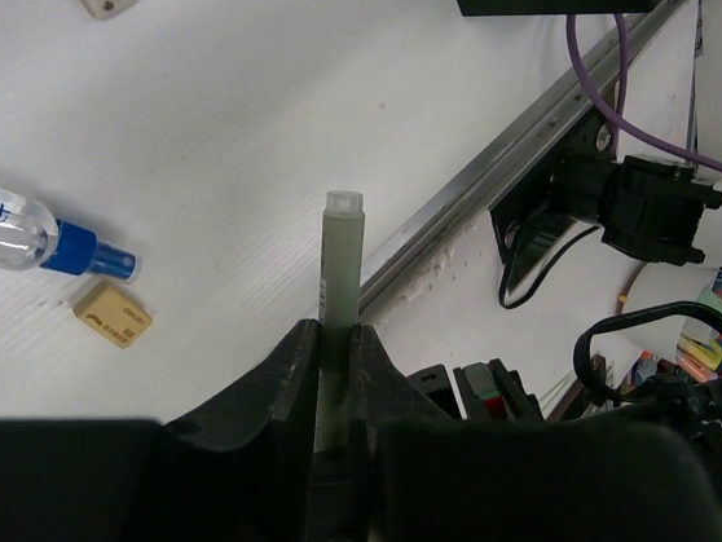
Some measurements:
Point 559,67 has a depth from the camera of 18.1 inches.
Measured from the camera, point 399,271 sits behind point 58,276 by 6.6 inches.
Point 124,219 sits 10.0 inches from the camera.
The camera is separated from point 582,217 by 19.0 inches.
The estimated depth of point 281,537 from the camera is 3.1 inches.
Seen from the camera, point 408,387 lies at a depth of 3.7 inches.
